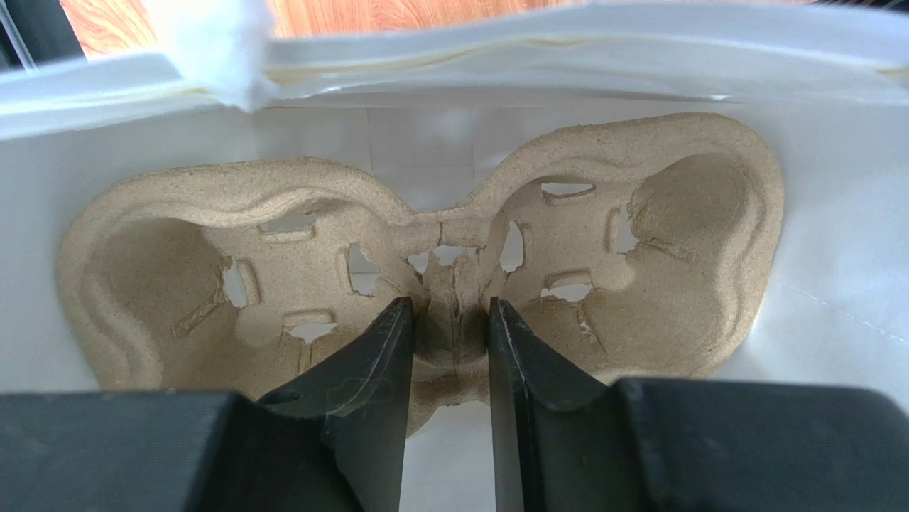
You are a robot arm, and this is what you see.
**Question:** Is the arm lined up on the brown pulp cup carrier at (640,245), give or take 1 in?
**Answer:** No

**Question:** If the gripper moves 2 in in the direction it points, is it still short of the brown pulp cup carrier at (640,245), or not?
**Answer:** No

